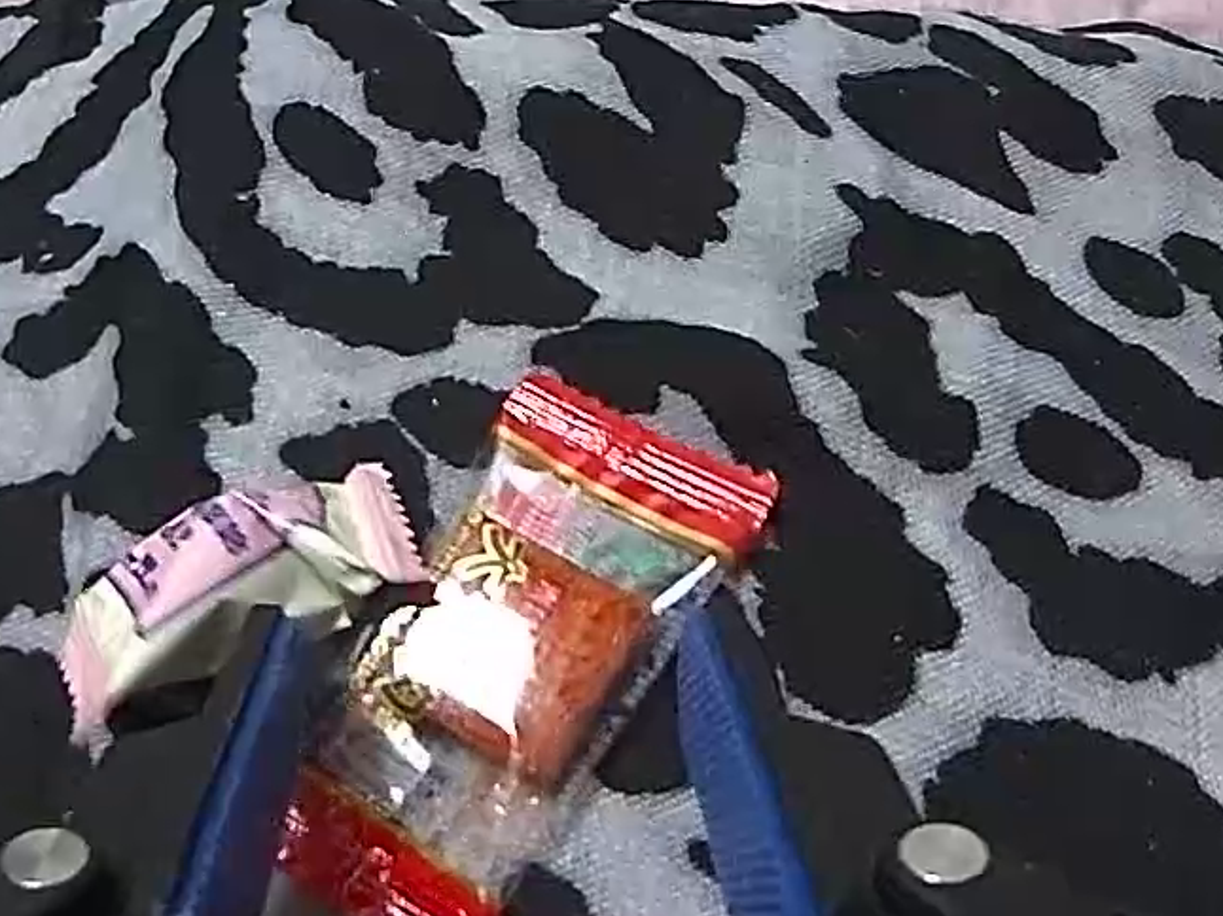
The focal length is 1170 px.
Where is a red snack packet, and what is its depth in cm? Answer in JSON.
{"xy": [472, 706], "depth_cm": 12.4}
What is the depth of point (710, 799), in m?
0.101
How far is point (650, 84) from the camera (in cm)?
17.9
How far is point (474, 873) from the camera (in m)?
0.115
